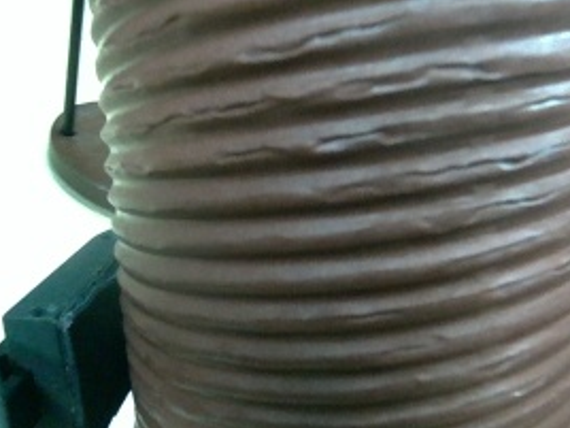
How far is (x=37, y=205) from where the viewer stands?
0.703 ft

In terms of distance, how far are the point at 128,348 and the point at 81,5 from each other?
7.91 inches

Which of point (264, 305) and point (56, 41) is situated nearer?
point (264, 305)

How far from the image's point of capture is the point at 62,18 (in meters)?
0.397

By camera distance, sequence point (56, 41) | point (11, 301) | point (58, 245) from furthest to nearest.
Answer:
point (56, 41), point (58, 245), point (11, 301)

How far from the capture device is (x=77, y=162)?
9.13 inches

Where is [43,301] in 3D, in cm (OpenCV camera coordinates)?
(-3.5, 1.3, 6.8)

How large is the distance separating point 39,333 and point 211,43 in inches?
1.81

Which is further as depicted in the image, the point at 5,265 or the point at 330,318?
the point at 5,265

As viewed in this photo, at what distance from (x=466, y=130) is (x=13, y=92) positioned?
0.301 m

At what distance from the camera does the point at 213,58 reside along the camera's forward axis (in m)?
0.047

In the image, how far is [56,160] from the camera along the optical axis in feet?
0.767

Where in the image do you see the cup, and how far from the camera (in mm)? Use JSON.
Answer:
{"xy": [371, 209], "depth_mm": 47}

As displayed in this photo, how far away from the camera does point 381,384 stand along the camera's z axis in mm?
50

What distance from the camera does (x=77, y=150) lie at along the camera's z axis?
240mm

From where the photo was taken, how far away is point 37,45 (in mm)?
339

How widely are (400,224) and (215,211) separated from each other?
0.020 meters

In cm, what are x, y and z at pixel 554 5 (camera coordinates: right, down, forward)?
(2.7, -2.1, 4.5)
